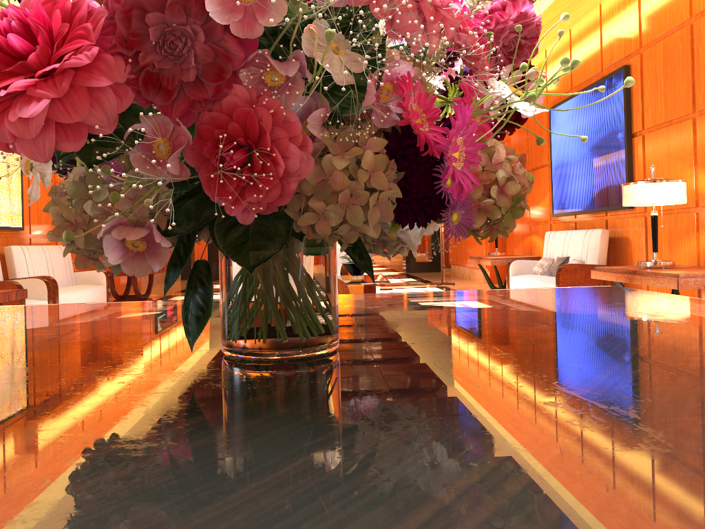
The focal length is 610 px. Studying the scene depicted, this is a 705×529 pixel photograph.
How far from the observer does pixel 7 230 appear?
7.32m

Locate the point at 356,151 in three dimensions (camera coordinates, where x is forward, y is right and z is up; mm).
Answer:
(535, 4, 78)

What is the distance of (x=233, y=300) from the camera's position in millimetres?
687

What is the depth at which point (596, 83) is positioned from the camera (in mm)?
6766

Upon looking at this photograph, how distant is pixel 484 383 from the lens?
55cm

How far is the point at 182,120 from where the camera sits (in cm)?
52

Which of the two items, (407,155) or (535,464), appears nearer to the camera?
(535,464)

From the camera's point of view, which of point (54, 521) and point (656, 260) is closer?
point (54, 521)

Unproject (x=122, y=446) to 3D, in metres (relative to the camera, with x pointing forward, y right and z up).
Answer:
(0.40, -0.15, -0.14)

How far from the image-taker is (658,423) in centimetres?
42

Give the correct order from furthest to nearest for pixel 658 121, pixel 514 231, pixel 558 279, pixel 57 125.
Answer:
pixel 514 231, pixel 558 279, pixel 658 121, pixel 57 125

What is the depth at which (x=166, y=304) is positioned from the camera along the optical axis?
1.37 meters

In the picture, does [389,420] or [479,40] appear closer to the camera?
[389,420]

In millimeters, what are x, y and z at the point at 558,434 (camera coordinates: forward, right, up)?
(401, 136, -128)

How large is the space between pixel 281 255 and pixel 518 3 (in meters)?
0.39

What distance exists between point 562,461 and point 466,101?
46 cm

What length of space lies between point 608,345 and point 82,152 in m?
0.60

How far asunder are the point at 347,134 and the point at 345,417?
0.79 ft

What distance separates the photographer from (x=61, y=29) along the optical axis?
478 millimetres

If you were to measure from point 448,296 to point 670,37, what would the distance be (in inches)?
205

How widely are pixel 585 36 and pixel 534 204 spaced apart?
259 cm

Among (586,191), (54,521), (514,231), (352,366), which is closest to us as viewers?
(54,521)

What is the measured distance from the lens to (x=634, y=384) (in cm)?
53
